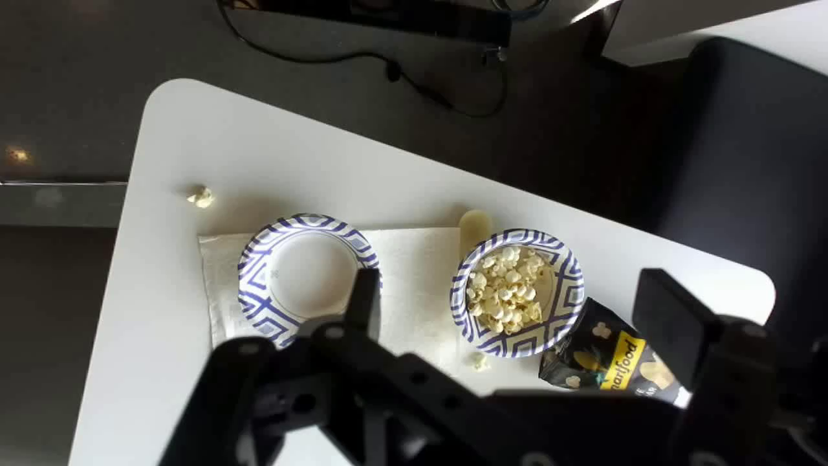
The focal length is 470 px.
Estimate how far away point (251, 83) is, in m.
1.211
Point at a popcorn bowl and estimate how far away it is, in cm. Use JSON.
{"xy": [561, 296], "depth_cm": 53.8}
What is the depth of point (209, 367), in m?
0.101
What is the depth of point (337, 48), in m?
1.209
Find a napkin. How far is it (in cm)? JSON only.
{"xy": [418, 253], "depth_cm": 52.9}
